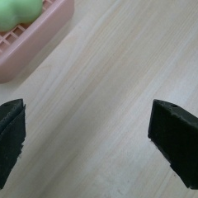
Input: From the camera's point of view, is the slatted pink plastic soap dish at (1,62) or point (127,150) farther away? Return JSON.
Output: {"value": "point (127,150)"}
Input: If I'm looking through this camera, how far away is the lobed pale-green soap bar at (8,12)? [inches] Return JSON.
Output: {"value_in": 5.1}
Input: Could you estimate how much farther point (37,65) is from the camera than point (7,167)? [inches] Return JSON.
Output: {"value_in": 3.9}
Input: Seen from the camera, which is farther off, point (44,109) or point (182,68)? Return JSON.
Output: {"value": "point (182,68)"}
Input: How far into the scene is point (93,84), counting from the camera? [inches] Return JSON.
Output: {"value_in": 7.0}
